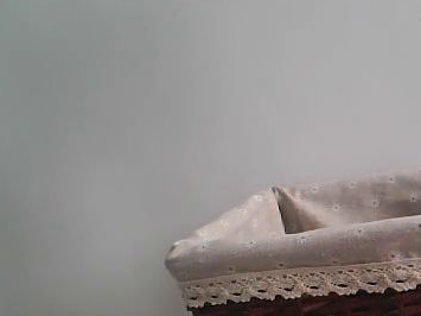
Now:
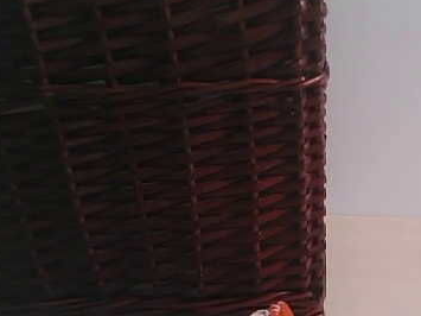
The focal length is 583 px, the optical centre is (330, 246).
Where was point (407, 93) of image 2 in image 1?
out of view
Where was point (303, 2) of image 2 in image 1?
out of view
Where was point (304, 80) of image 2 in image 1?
out of view
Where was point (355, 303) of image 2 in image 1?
out of view
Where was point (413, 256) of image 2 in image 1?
out of view
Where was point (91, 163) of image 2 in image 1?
out of view
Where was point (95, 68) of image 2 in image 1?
out of view
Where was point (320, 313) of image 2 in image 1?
out of view
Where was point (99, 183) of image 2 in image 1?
out of view
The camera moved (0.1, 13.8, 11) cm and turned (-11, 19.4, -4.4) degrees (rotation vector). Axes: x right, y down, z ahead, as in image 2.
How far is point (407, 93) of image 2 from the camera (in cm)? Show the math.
Same point in image 1: out of view, so can't triangulate
Depth by eye ≈ 61.3 cm
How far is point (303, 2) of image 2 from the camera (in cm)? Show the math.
Same point in image 1: out of view, so can't triangulate
Depth by eye ≈ 37.1 cm
